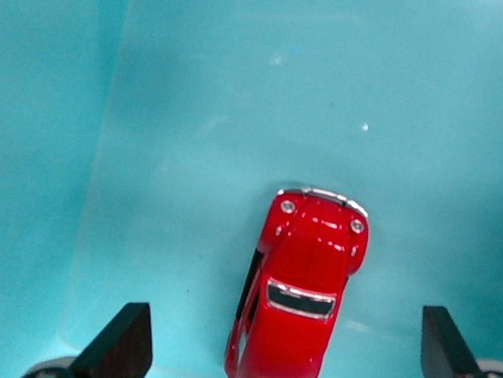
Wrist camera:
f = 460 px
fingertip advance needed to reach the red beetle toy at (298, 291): 2.8 cm.
